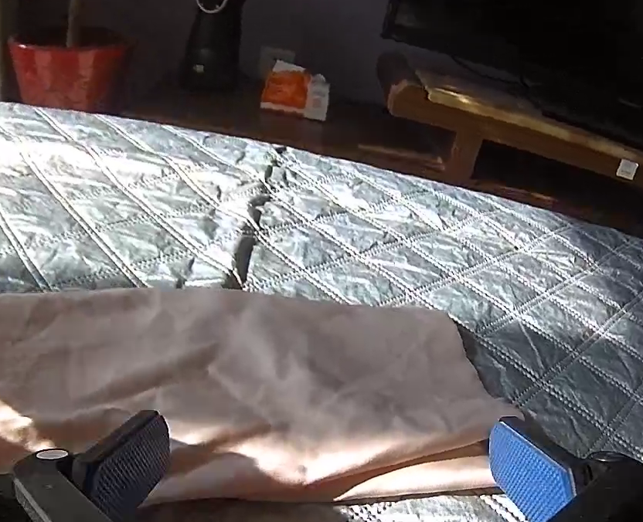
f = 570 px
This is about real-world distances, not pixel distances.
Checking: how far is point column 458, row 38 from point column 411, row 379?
Around 88.1 cm, point to point.
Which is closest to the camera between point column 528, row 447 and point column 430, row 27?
Point column 528, row 447 is nearer the lens.
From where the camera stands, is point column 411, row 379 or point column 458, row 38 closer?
point column 411, row 379
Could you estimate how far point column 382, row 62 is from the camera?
I'd say 106.7 cm.
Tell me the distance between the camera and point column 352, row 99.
Estimated at 111.8 cm.
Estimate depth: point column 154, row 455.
About 12.5 cm from the camera.
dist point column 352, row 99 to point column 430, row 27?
About 21.7 cm apart.
